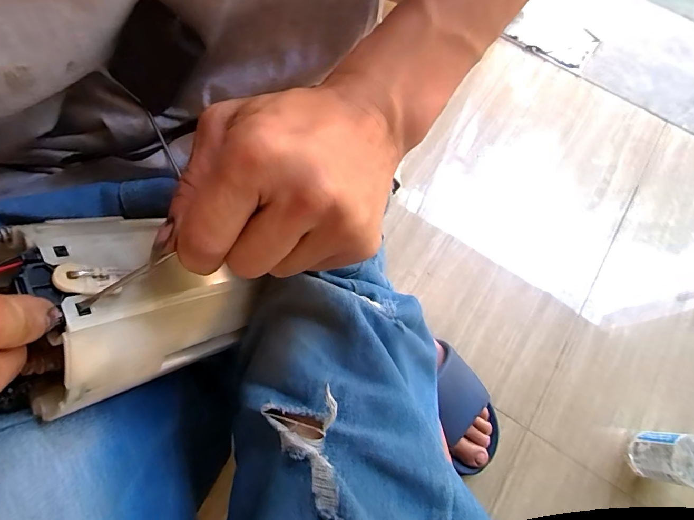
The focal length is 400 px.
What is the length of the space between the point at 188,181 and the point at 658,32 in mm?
1101

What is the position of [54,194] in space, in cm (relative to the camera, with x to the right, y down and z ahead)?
(-17.7, -4.0, 24.4)

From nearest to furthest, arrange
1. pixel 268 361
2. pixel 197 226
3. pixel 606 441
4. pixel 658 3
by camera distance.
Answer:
1. pixel 197 226
2. pixel 268 361
3. pixel 606 441
4. pixel 658 3

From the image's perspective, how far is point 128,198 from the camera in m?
0.249

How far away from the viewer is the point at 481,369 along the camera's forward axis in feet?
1.985

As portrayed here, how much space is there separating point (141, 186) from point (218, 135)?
0.101m

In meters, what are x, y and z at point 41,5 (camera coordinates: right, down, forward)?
(-0.137, -0.115, 0.182)

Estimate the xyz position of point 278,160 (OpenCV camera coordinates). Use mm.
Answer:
(-26, -37, 149)

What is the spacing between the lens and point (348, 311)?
0.751 feet

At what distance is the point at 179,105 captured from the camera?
0.260m

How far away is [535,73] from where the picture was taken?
0.789 metres

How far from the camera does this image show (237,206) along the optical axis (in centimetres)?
15.5

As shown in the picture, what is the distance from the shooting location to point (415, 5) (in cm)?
20.0

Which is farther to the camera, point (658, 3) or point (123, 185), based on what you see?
point (658, 3)

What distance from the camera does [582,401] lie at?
23.05 inches

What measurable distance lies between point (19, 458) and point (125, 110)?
20.1 centimetres

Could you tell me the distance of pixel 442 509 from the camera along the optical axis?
0.650 feet

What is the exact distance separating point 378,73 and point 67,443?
0.832 ft

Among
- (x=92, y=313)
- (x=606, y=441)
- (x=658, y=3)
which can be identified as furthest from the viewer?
(x=658, y=3)

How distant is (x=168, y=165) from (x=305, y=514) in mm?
212

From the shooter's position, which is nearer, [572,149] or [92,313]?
[92,313]

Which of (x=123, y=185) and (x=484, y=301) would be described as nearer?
(x=123, y=185)

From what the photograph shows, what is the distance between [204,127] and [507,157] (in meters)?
0.696
